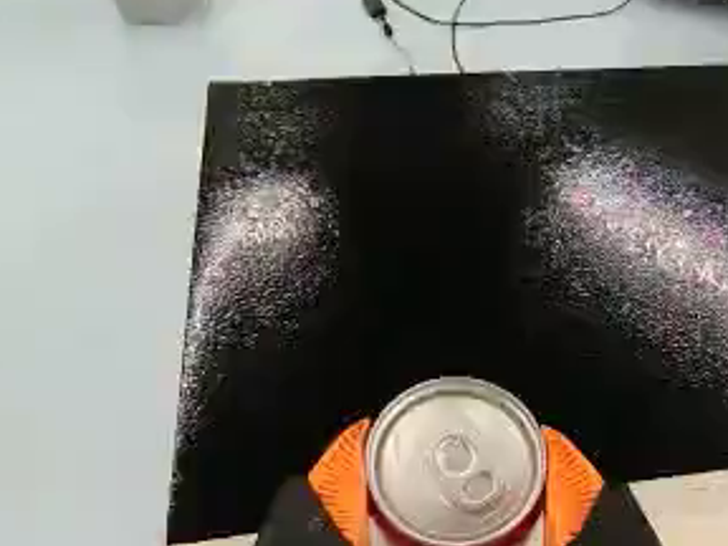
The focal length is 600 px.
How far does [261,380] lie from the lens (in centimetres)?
33.8

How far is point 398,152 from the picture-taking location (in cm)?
44.0

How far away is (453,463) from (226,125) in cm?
35.1

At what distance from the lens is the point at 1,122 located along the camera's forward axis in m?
1.814

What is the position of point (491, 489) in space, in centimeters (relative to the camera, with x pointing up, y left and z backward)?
(-6.5, -3.8, -17.2)

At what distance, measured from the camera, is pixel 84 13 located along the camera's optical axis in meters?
2.142

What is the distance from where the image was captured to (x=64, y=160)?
170.9cm

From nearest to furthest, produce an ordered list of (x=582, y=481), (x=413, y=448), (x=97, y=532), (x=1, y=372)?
(x=582, y=481) → (x=413, y=448) → (x=97, y=532) → (x=1, y=372)

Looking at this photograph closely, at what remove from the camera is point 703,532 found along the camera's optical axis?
257 millimetres

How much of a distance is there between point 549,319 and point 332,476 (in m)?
0.218

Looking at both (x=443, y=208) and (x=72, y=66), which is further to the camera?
(x=72, y=66)

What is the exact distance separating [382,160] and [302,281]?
0.115 meters

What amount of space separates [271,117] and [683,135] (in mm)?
303

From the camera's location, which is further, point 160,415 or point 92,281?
point 92,281

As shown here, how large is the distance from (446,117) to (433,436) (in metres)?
0.323

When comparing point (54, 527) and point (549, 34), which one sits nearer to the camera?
point (54, 527)

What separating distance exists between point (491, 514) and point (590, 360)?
0.183 meters

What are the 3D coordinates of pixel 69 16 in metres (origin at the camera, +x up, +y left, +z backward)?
(0.771, 0.880, -2.134)

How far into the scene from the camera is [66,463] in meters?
1.170

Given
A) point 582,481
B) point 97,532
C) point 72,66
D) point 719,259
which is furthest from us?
point 72,66

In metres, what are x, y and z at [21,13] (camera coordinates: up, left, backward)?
(0.775, 1.023, -2.146)

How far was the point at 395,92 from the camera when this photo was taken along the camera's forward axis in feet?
1.580

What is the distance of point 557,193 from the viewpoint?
1.336ft
